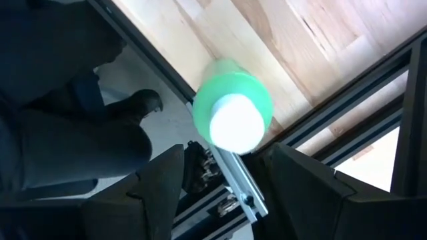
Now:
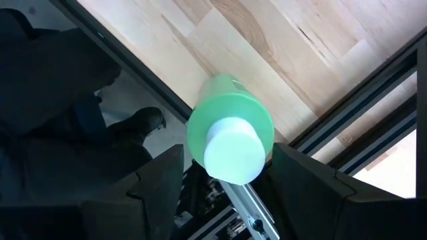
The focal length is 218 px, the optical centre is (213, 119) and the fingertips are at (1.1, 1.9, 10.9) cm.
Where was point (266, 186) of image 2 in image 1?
[260, 168]
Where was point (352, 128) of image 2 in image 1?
[343, 120]
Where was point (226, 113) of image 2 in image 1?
[231, 91]
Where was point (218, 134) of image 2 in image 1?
[223, 108]
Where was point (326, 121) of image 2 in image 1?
[319, 112]
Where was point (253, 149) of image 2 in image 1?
[254, 123]
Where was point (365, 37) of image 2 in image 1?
[365, 33]
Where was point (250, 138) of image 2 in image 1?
[253, 113]
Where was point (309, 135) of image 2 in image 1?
[302, 123]
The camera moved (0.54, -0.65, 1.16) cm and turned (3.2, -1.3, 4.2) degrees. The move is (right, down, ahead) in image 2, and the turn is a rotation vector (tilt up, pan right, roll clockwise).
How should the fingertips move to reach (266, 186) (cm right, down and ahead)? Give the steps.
In image 1: (260, 168)
Lens distortion: small
With the camera's turn undone = (260, 168) rotated by (-3.2, 1.3, -4.2) degrees = (270, 177)
Disparity in y = 177 - 186 = -9 px, too small to triangulate
Depth ≈ 24.9 cm
Right of the camera = (x - centre x) * depth / focal length = (266 - 213) * 24.9 / 218 = 6.1 cm
Down from the camera = (y - centre y) * depth / focal length = (186 - 119) * 24.9 / 218 = 7.7 cm
From the fingertips = (right, down, depth) - fingertips = (6.1, 7.7, 24.9) - (1.1, 1.9, 10.9) = (5.0, 5.8, 14.0) cm
Between the fingers? no
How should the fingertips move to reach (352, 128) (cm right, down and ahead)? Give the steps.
In image 1: (343, 120)
Lens distortion: small
With the camera's turn undone = (343, 120) rotated by (-3.2, 1.3, -4.2) degrees = (350, 122)
Disparity in y = 122 - 128 = -6 px, too small to triangulate
Depth ≈ 25.9 cm
Right of the camera ≈ 16.8 cm
Down from the camera ≈ 1.0 cm
From the fingertips = (right, down, depth) - fingertips = (16.8, 1.0, 25.9) - (1.1, 1.9, 10.9) = (15.7, -0.9, 15.0) cm
Between the fingers? no
